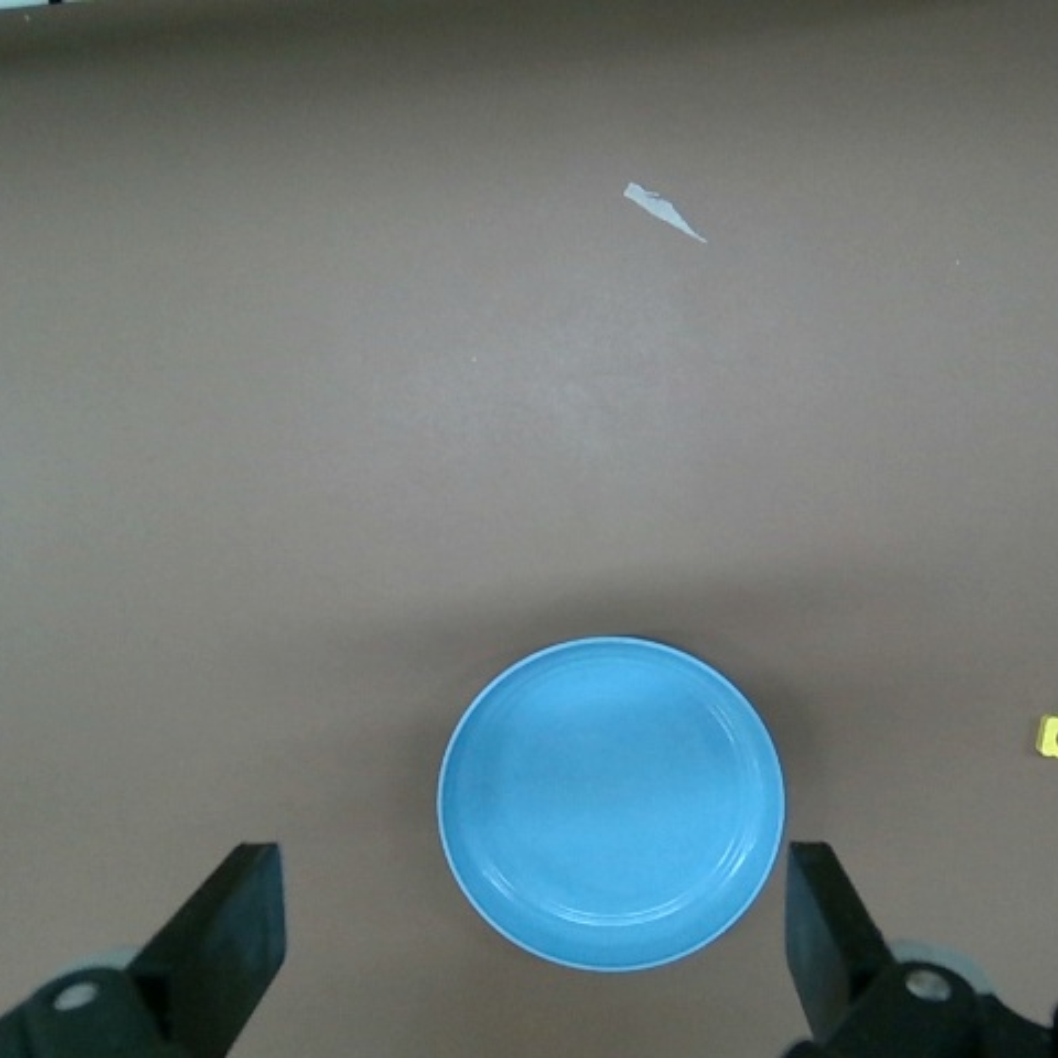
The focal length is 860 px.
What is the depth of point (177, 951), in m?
0.115
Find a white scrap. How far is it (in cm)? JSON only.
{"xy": [655, 203], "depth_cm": 47.9}
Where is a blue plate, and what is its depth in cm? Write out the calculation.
Location: (611, 787)
Endpoints: (439, 804), (783, 804)
Size in the image = 783 - 439 = 344 px
Real size ≈ 19.6 cm
Depth = focal length · real size / size in the image = 860 · 19.6 / 344 = 49.0 cm
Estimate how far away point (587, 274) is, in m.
0.483
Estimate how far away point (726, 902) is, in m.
0.491
